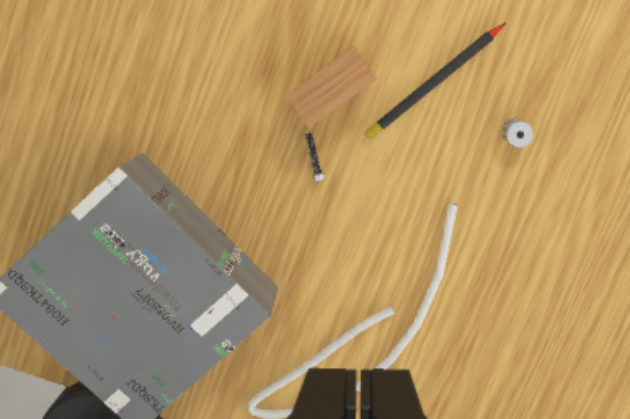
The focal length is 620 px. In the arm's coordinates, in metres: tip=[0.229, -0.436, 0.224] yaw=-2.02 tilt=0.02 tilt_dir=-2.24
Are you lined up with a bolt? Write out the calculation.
Bolt: pixel (314, 158)
Going straight down, the gripper lands at: (353, 154)
Gap right in the image ≈ -0.029 m
Gap up in the image ≈ -0.002 m
Image right, in the arm's axes = (cos(yaw), sin(yaw)) = (cos(-2.02), sin(-2.02)) = (-0.434, -0.901)
Image up, in the arm's axes = (-sin(yaw), cos(yaw)) = (0.901, -0.434)
Move = gap right * image right + gap up * image up = -0.029 * (-0.434, -0.901) + (-0.002) * (0.901, -0.434) = (0.011, 0.027) m
Target = tip + move = (0.229, -0.436) + (0.011, 0.027) = (0.240, -0.409) m
Length of the move = sqrt(0.011^2 + 0.027^2) = 0.029 m
Lined up (within 0.02 m)? 0.029 >= 0.02, so no
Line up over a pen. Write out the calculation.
Pen: pixel (433, 82)
Going straight down, the gripper lands at: (353, 154)
Gap right in the image ≈ 0.057 m
Gap up in the image ≈ 0.056 m
Image right, in the arm's axes = (cos(yaw), sin(yaw)) = (cos(-2.02), sin(-2.02)) = (-0.434, -0.901)
Image up, in the arm's axes = (-sin(yaw), cos(yaw)) = (0.901, -0.434)
Move = gap right * image right + gap up * image up = 0.057 * (-0.434, -0.901) + 0.056 * (0.901, -0.434) = (0.026, -0.076) m
Target = tip + move = (0.229, -0.436) + (0.026, -0.076) = (0.255, -0.512) m
Length of the move = sqrt(0.026^2 + (-0.076)^2) = 0.080 m
Lined up before moving (within 0.02 m)? 0.080 >= 0.02, so no
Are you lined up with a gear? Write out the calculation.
Gear: pixel (516, 132)
Going straight down, the gripper lands at: (353, 154)
Gap right in the image ≈ 0.117 m
Gap up in the image ≈ 0.022 m
Image right, in the arm's axes = (cos(yaw), sin(yaw)) = (cos(-2.02), sin(-2.02)) = (-0.434, -0.901)
Image up, in the arm's axes = (-sin(yaw), cos(yaw)) = (0.901, -0.434)
Move = gap right * image right + gap up * image up = 0.117 * (-0.434, -0.901) + 0.022 * (0.901, -0.434) = (-0.031, -0.115) m
Target = tip + move = (0.229, -0.436) + (-0.031, -0.115) = (0.198, -0.551) m
Length of the move = sqrt((-0.031)^2 + (-0.115)^2) = 0.119 m
Lined up (within 0.02 m)? 0.119 >= 0.02, so no
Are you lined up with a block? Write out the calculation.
Block: pixel (332, 87)
Going straight down, the gripper lands at: (353, 154)
Gap right in the image ≈ -0.016 m
Gap up in the image ≈ 0.054 m
Image right, in the arm's axes = (cos(yaw), sin(yaw)) = (cos(-2.02), sin(-2.02)) = (-0.434, -0.901)
Image up, in the arm's axes = (-sin(yaw), cos(yaw)) = (0.901, -0.434)
Move = gap right * image right + gap up * image up = -0.016 * (-0.434, -0.901) + 0.054 * (0.901, -0.434) = (0.056, -0.009) m
Target = tip + move = (0.229, -0.436) + (0.056, -0.009) = (0.285, -0.445) m
Length of the move = sqrt(0.056^2 + (-0.009)^2) = 0.057 m
Lined up (within 0.02 m)? 0.057 >= 0.02, so no
